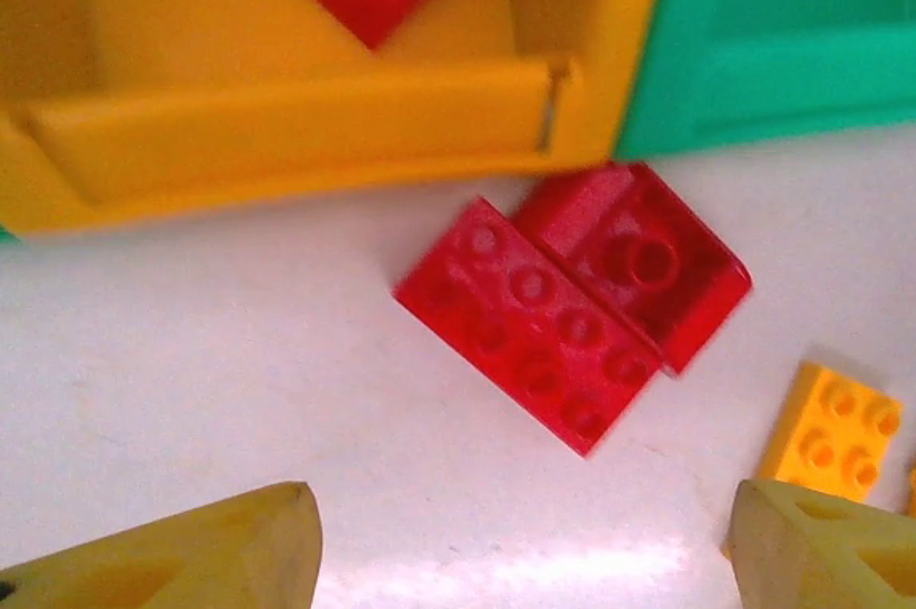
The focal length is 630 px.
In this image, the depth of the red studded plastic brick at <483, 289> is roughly 6 in.
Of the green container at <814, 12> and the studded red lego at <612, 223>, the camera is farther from the green container.
